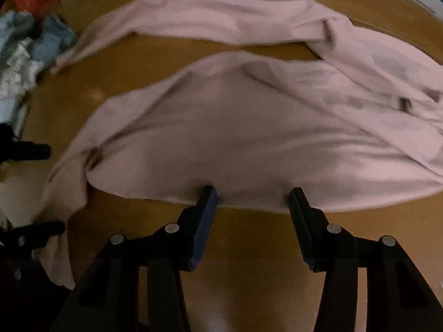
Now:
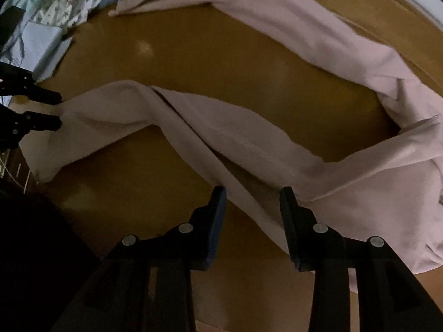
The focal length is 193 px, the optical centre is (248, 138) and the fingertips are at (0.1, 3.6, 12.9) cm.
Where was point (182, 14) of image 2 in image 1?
[114, 51]
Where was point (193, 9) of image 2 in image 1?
[121, 43]
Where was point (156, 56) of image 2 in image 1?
[102, 97]
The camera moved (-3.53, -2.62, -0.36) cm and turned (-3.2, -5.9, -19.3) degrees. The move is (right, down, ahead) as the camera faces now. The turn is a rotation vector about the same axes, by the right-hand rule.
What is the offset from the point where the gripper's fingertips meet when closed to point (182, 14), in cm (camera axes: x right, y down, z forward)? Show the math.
In image 1: (114, 51)
Lens distortion: too large to triangulate
Depth ≈ 21.3 cm
Right of the camera ≈ -9.0 cm
Down from the camera ≈ -16.9 cm
From the fingertips = (right, down, depth) - fingertips = (-9.0, -16.9, 21.3) - (0.1, 3.6, 12.9) = (-9.1, -20.5, 8.4) cm
Between the fingers? no
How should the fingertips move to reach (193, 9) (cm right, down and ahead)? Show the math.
In image 1: (121, 43)
Lens distortion: too large to triangulate
Depth ≈ 21.5 cm
Right of the camera ≈ -7.7 cm
Down from the camera ≈ -17.7 cm
From the fingertips = (right, down, depth) - fingertips = (-7.7, -17.7, 21.5) - (0.1, 3.6, 12.9) = (-7.8, -21.3, 8.6) cm
Between the fingers? no
